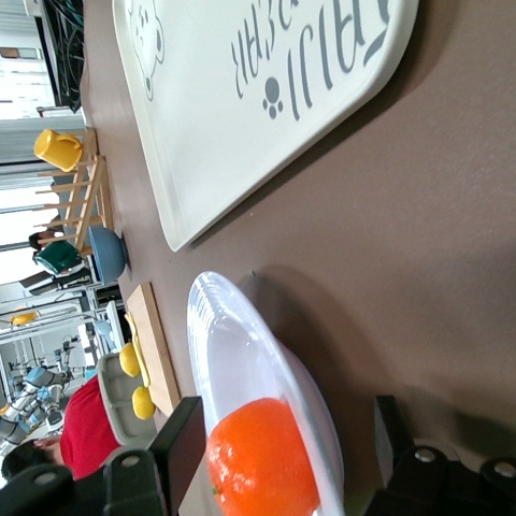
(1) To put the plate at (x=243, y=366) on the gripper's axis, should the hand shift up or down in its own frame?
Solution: Down.
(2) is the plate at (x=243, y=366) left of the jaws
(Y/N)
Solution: Y.
